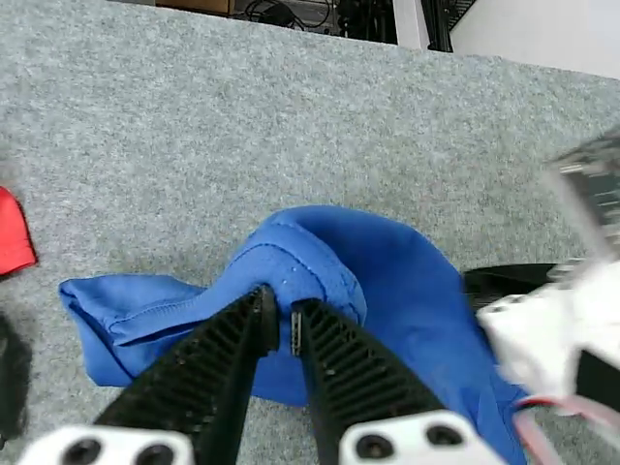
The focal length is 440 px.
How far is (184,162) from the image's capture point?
13.45 inches

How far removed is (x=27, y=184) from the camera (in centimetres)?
32.0

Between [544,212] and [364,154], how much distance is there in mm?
160

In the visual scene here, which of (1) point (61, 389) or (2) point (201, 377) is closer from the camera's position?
(2) point (201, 377)

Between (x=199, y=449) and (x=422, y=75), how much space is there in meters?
0.386

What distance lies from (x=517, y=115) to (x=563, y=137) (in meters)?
0.045

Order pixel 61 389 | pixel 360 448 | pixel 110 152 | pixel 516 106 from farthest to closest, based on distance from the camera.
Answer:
pixel 516 106 > pixel 110 152 > pixel 61 389 > pixel 360 448

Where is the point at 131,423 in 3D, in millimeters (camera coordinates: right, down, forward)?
(-31, 36, 81)

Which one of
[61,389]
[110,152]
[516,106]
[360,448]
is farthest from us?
[516,106]

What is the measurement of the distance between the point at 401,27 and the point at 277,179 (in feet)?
3.648

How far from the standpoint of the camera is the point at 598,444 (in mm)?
321

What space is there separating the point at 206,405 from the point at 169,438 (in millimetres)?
12

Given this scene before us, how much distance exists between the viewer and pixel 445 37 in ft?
3.765

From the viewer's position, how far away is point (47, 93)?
34.1 centimetres

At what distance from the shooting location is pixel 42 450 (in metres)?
0.071

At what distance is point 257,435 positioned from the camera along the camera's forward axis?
293 mm

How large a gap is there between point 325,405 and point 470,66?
0.396 meters

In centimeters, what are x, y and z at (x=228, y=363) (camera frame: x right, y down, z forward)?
(-1.6, 3.1, 10.0)

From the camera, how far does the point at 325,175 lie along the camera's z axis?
0.355 metres

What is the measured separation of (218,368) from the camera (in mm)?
97

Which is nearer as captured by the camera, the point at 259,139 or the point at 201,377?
the point at 201,377

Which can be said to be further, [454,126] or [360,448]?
[454,126]

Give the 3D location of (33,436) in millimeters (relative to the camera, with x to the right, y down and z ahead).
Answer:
(-166, 131, 275)
